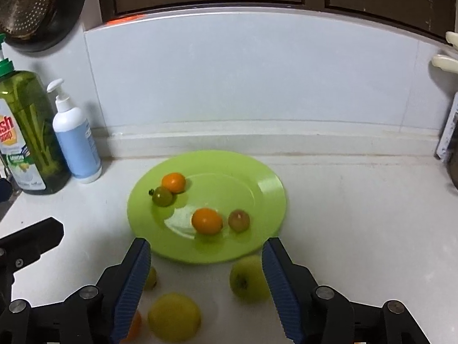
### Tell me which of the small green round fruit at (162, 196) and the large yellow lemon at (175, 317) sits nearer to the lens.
large yellow lemon

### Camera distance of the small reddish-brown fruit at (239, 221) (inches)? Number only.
11.8

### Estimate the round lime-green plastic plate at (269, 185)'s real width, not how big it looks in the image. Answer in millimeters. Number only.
216

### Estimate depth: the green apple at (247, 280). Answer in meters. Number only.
0.224

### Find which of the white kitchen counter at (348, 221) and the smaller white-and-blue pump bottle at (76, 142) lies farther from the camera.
smaller white-and-blue pump bottle

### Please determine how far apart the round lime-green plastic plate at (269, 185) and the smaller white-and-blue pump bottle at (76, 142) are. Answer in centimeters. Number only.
30.3

